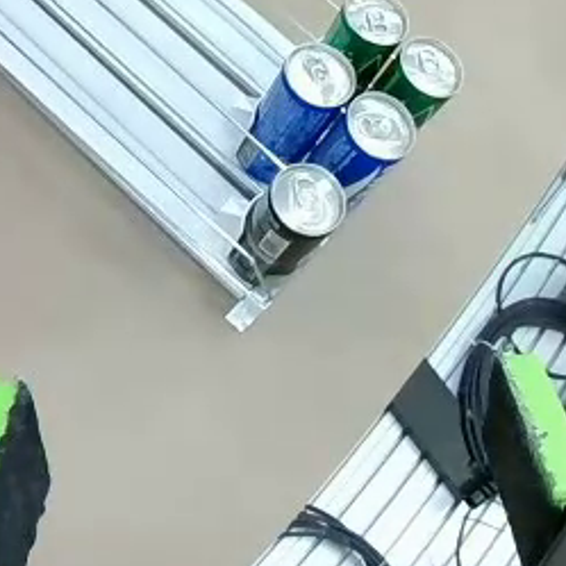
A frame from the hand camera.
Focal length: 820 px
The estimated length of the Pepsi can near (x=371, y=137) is 0.07 m.
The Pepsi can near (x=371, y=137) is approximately 0.05 m in width.
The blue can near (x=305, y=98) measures 0.05 m across.
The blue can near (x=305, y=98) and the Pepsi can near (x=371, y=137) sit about 0.05 m from each other.
